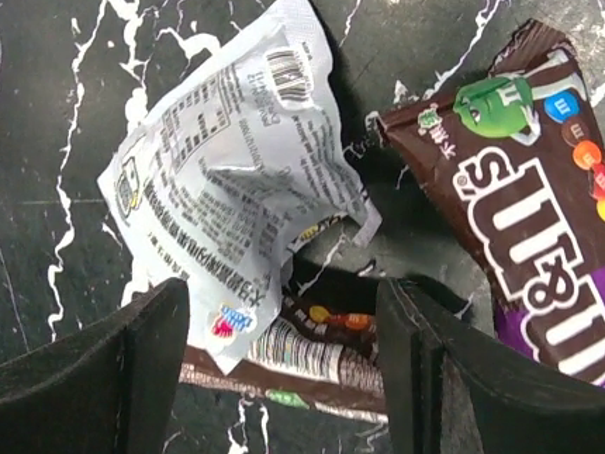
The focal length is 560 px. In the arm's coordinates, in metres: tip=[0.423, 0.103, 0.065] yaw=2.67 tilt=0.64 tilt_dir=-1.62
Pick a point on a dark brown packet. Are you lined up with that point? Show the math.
Dark brown packet: at (320, 345)
Spot straight below the gripper: (326, 234)
Gap right in the image: about 0.006 m
Gap up in the image: about -0.026 m
Image right, in the arm's axes = (cos(yaw), sin(yaw)) = (cos(2.67), sin(2.67)) = (-0.891, 0.454)
Image up, in the arm's axes = (-sin(yaw), cos(yaw)) = (-0.454, -0.891)
Move = gap right * image right + gap up * image up = 0.006 * (-0.891, 0.454) + (-0.026) * (-0.454, -0.891) = (0.006, 0.026) m
Target = tip + move = (0.423, 0.103) + (0.006, 0.026) = (0.429, 0.129) m
Length of the move = sqrt(0.006^2 + 0.026^2) = 0.027 m
Lined up (within 0.02 m)? 0.027 >= 0.02, so no
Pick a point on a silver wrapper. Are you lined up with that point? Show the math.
Silver wrapper: at (231, 211)
Spot straight below the gripper: (326, 234)
Gap right in the image: about -0.019 m
Gap up in the image: about 0.016 m
Image right, in the arm's axes = (cos(yaw), sin(yaw)) = (cos(2.67), sin(2.67)) = (-0.891, 0.454)
Image up, in the arm's axes = (-sin(yaw), cos(yaw)) = (-0.454, -0.891)
Move = gap right * image right + gap up * image up = -0.019 * (-0.891, 0.454) + 0.016 * (-0.454, -0.891) = (0.010, -0.023) m
Target = tip + move = (0.423, 0.103) + (0.010, -0.023) = (0.433, 0.080) m
Length of the move = sqrt(0.010^2 + (-0.023)^2) = 0.025 m
Lined up (within 0.02 m)? 0.025 >= 0.02, so no
